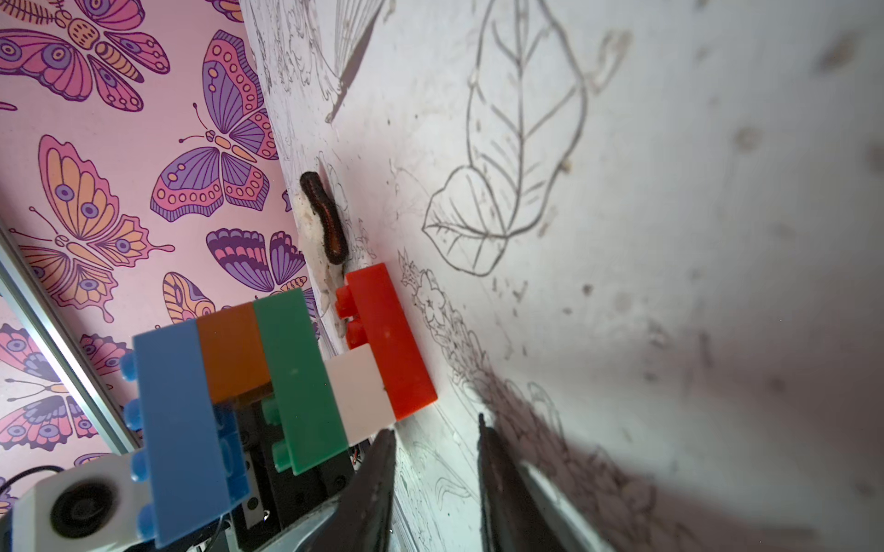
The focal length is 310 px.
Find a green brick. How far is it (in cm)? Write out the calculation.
Pixel: (302, 407)
Edges: (268, 296), (314, 465)
Size in the image = sqrt((314 - 268)^2 + (465 - 296)^2) = 175 px
Actual size ≈ 6.1 cm
Depth = focal length * actual size / size in the image = 310 * 6.1 / 175 = 10.8 cm
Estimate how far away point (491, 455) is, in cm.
8.0
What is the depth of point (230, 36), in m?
0.49
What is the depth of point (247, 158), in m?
0.55
